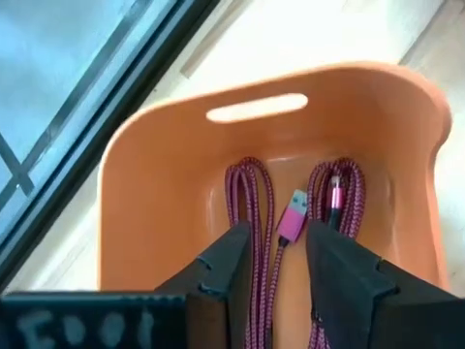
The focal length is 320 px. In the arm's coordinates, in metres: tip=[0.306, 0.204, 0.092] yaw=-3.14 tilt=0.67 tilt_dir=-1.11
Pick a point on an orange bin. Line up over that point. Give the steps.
Orange bin: at (151, 203)
Spot straight below the gripper: (315, 243)
Offset right in the image: about -0.082 m
Offset up in the image: about 0.022 m
Image right, in the arm's axes = (cos(yaw), sin(yaw)) = (cos(-3.14), sin(-3.14)) = (-1.000, -0.002)
Image up, in the arm's axes = (-sin(yaw), cos(yaw)) = (0.002, -1.000)
Move = offset right * image right + offset up * image up = -0.082 * (-1.000, -0.002) + 0.022 * (0.002, -1.000) = (0.082, -0.022) m
Target = tip + move = (0.306, 0.204) + (0.082, -0.022) = (0.388, 0.182) m
Distance to move = sqrt(0.082^2 + (-0.022)^2) = 0.085 m
Lined up already (within 0.02 m)? 0.085 >= 0.02, so no
